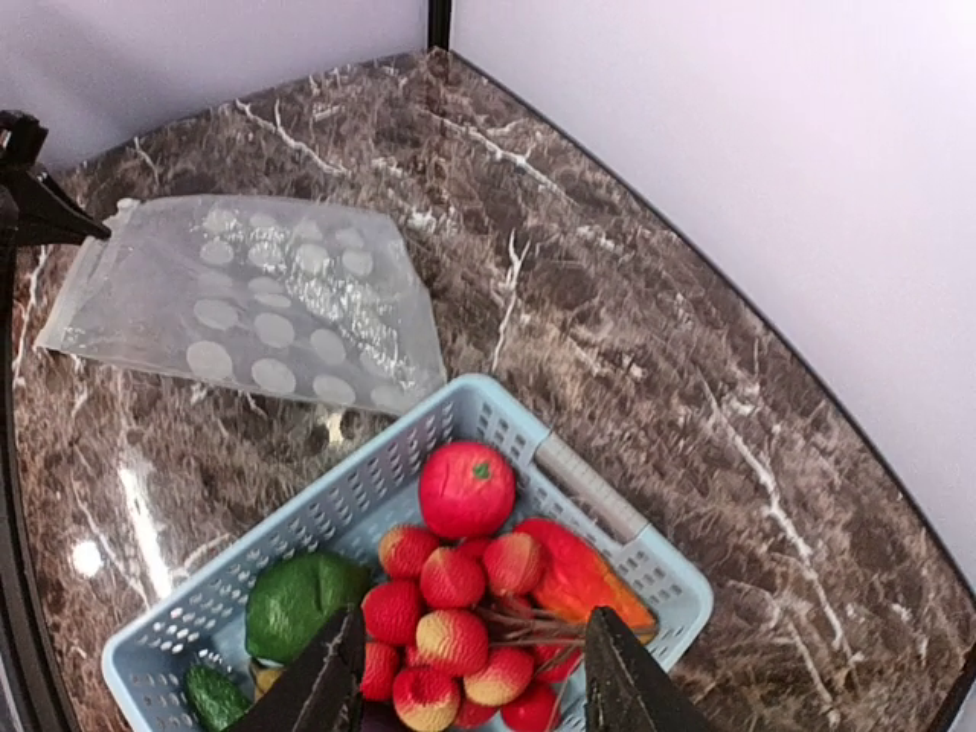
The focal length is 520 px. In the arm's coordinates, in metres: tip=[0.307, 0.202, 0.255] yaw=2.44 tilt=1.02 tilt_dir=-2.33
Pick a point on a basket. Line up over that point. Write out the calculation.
Basket: at (363, 496)
Where the gripper would land: (446, 653)
Offset right in the picture ≈ -0.053 m
Offset up in the picture ≈ 0.099 m
Picture right, in the arm's axes = (cos(yaw), sin(yaw)) = (cos(2.44), sin(2.44)) = (-0.764, 0.645)
Picture up, in the arm's axes = (-sin(yaw), cos(yaw)) = (-0.645, -0.764)
Move = offset right × picture right + offset up × picture up = -0.053 × (-0.764, 0.645) + 0.099 × (-0.645, -0.764) = (-0.023, -0.110) m
Goal = tip + move = (0.307, 0.202) + (-0.023, -0.110) = (0.284, 0.092) m
Length of the move = √((-0.023)² + (-0.110)²) = 0.112 m
Lined up before the move (within 0.02 m)? 0.112 ≥ 0.02, so no
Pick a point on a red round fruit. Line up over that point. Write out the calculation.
Red round fruit: at (465, 479)
Where the gripper would land: (446, 653)
Offset right in the picture ≈ 0.011 m
Offset up in the picture ≈ 0.103 m
Picture right, in the arm's axes = (cos(yaw), sin(yaw)) = (cos(2.44), sin(2.44)) = (-0.764, 0.645)
Picture up, in the arm's axes = (-sin(yaw), cos(yaw)) = (-0.645, -0.764)
Move = offset right × picture right + offset up × picture up = 0.011 × (-0.764, 0.645) + 0.103 × (-0.645, -0.764) = (-0.075, -0.072) m
Goal = tip + move = (0.307, 0.202) + (-0.075, -0.072) = (0.232, 0.130) m
Length of the move = √((-0.075)² + (-0.072)²) = 0.104 m
Lined up before the move (within 0.02 m)? 0.104 ≥ 0.02, so no
